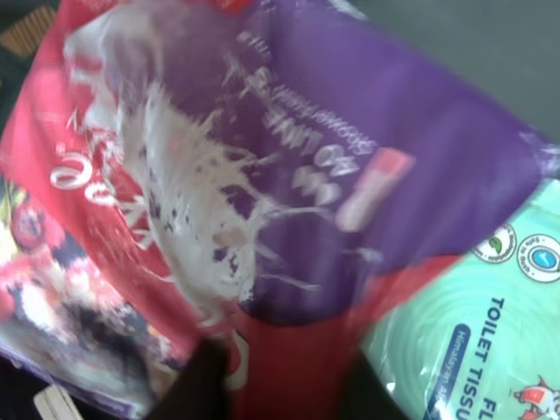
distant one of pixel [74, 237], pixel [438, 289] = pixel [438, 289]
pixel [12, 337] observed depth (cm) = 9.5
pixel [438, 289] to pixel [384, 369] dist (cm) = 2.9
